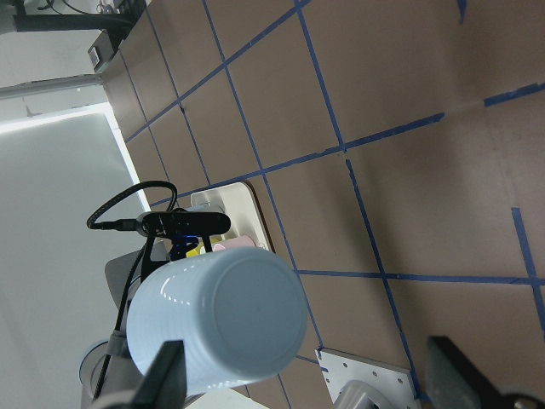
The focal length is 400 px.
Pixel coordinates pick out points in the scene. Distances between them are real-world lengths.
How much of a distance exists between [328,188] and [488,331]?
341mm

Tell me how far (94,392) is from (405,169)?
50.4 cm

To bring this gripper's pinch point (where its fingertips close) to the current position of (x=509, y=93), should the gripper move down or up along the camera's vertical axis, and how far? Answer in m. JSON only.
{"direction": "up", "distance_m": 0.187}

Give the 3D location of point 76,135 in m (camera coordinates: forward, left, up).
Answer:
(2.223, 1.113, 0.391)

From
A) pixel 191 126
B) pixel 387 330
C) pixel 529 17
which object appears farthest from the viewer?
pixel 191 126

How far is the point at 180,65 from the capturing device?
3.164 feet

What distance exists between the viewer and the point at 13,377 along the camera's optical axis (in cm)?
190.3

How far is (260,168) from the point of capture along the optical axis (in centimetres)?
86.8

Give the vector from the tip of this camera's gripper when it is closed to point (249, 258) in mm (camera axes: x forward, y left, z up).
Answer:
(20, 23, 33)

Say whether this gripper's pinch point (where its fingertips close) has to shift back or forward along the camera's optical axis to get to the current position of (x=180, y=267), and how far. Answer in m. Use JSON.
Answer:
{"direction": "forward", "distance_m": 0.062}

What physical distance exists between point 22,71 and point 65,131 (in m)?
0.377

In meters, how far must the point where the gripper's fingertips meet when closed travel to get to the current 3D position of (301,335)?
0.018

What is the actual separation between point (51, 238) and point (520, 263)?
2195 mm

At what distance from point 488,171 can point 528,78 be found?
0.120 m

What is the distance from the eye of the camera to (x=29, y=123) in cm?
204.2

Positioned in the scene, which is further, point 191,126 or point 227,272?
point 191,126

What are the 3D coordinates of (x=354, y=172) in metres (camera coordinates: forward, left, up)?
(0.674, -0.137, 0.054)

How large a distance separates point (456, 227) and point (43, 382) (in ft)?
7.190

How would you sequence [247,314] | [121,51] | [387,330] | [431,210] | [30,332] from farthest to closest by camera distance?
[30,332] → [121,51] → [387,330] → [431,210] → [247,314]

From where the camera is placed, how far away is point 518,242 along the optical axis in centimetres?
51.0

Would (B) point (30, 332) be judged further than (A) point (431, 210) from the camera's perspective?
Yes

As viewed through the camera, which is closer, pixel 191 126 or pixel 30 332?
pixel 191 126

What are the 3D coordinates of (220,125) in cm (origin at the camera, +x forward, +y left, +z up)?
(92.8, 12.7, 18.5)

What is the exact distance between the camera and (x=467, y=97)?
497 mm

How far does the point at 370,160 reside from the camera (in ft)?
2.100

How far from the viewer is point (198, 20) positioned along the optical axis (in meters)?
0.853

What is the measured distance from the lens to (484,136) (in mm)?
498
